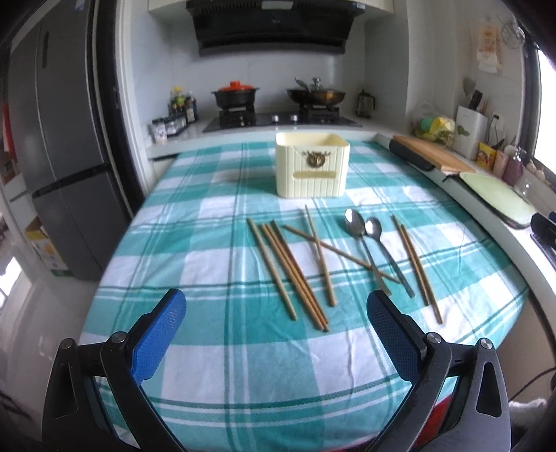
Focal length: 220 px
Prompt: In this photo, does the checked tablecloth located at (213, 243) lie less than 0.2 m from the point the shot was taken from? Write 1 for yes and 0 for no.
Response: 0

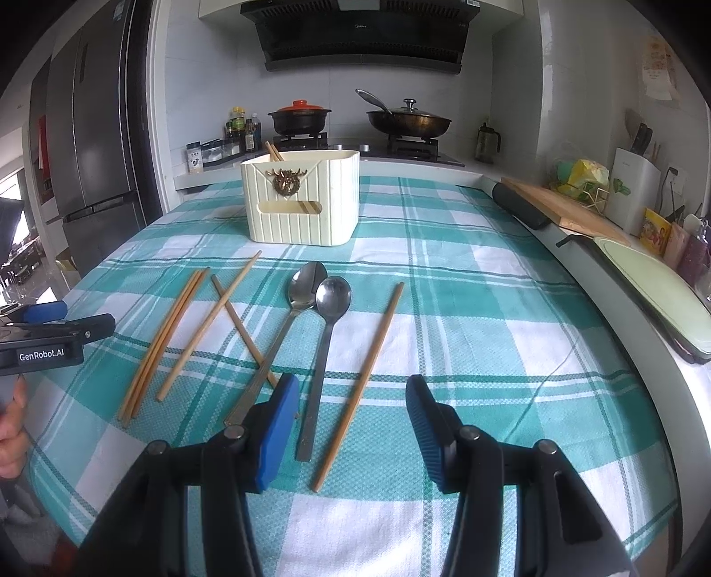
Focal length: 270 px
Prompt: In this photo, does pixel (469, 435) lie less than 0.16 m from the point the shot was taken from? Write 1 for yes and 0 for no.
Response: 1

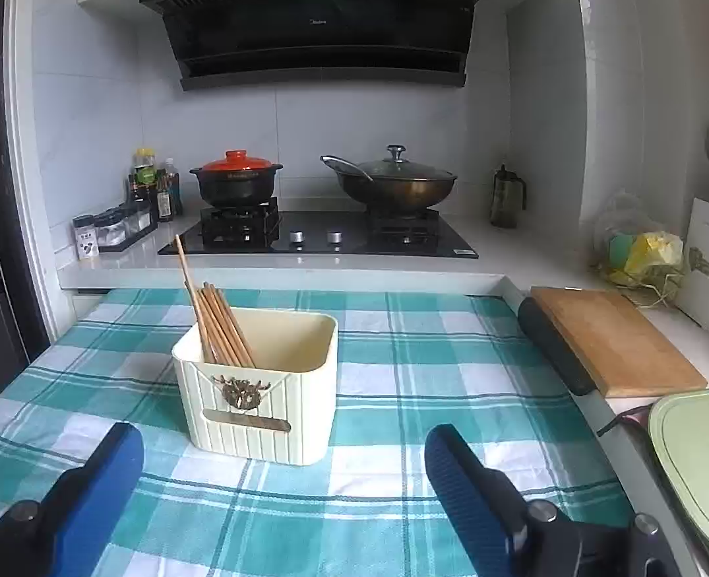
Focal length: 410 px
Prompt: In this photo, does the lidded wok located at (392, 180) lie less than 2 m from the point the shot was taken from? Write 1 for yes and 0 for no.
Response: 1

